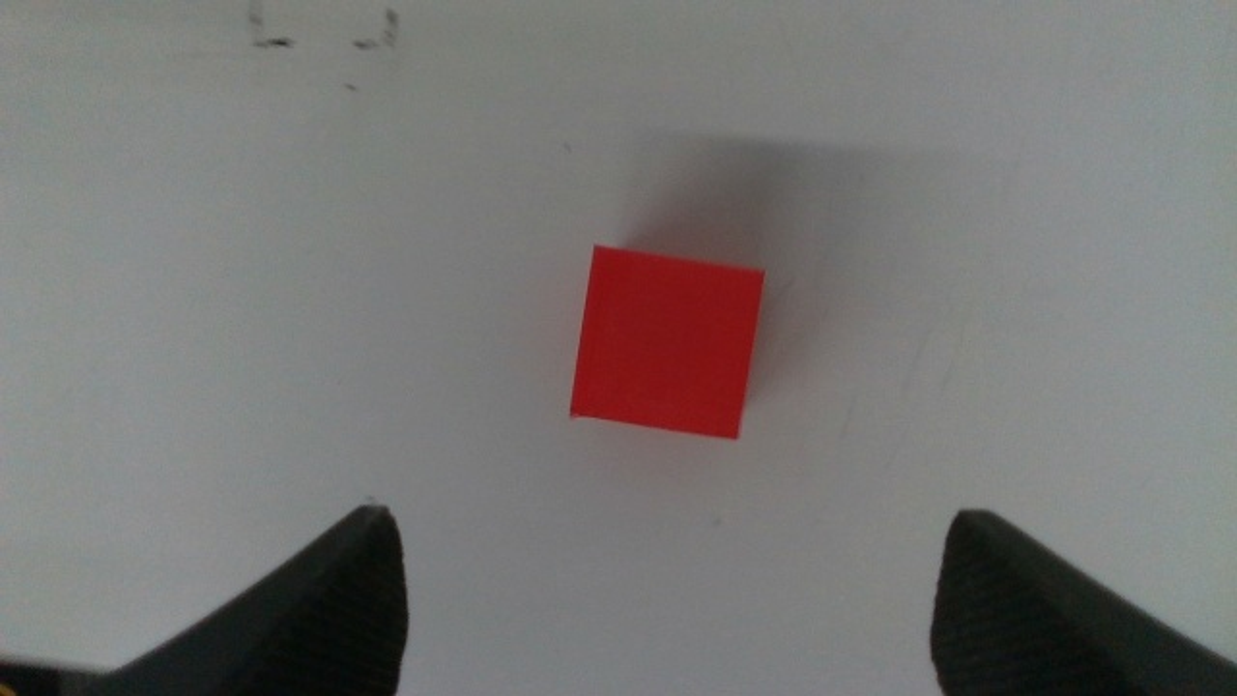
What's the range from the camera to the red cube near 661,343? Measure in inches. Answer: Approximately 9.9in.
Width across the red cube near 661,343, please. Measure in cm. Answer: roughly 5.0cm
